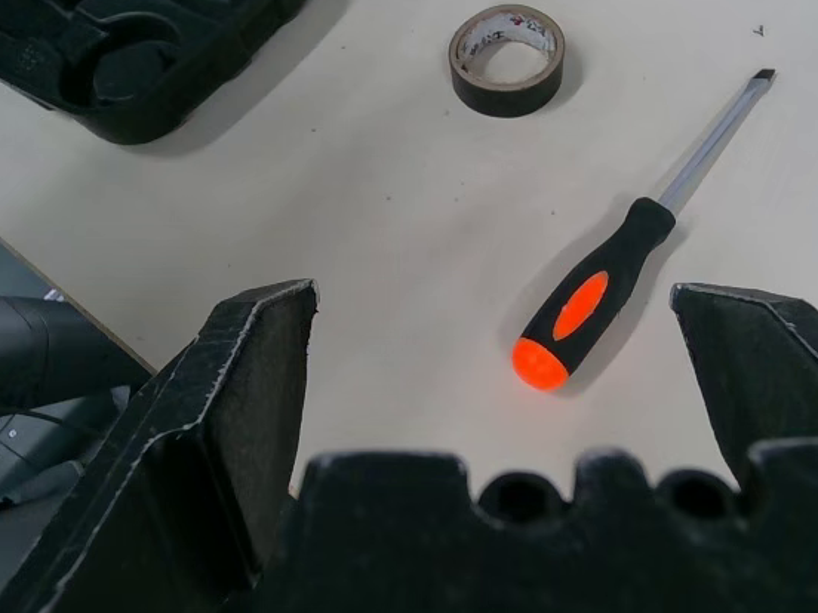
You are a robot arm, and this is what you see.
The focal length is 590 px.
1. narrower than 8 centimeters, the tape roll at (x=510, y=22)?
Yes
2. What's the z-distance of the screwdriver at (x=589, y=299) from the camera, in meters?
~0.205 meters
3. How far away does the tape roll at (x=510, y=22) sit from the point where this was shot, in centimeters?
~27.0 centimeters
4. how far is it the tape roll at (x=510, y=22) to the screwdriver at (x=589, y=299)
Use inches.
~5.6 inches
